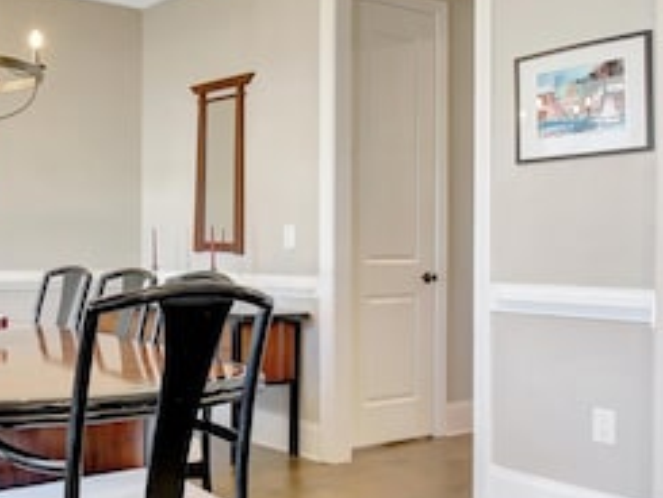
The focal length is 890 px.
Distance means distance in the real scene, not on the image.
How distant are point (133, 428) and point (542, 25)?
7.19 feet

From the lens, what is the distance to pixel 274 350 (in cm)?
440

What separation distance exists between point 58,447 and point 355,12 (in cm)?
319

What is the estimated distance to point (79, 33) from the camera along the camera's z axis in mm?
5277

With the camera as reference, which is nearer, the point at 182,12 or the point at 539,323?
the point at 539,323

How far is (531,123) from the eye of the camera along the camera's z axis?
3.58 m

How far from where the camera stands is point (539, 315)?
11.7 feet

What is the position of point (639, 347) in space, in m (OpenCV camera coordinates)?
(1.01, 0.34, 3.30)

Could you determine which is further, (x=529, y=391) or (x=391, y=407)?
(x=391, y=407)

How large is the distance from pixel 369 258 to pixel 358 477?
1.22m

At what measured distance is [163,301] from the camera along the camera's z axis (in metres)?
1.62

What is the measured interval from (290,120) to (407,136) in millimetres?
792

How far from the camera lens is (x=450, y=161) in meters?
5.33

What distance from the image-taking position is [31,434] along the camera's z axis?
86.8 inches

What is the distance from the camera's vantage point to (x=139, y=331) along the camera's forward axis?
119 inches

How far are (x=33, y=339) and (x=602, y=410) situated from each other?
6.63 ft

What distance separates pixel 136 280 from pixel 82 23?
2.36 meters

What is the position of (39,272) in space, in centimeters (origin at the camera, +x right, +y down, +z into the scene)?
(-174, 13, 512)

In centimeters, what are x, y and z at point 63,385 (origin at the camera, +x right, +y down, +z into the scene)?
(-62, 32, 200)

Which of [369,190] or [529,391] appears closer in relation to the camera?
[529,391]

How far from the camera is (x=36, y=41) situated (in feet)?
10.1
